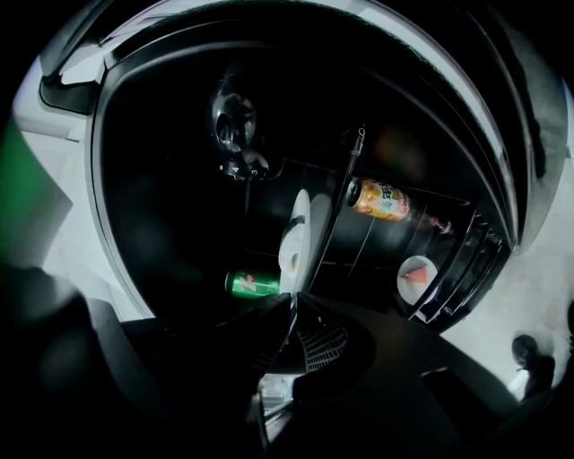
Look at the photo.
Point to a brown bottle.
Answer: no brown bottle visible
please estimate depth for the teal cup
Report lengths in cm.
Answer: not visible
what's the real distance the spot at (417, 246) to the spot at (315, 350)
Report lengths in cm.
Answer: 48.6
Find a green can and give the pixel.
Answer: (252, 283)
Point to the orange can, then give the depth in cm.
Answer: (381, 199), 19.0 centimetres
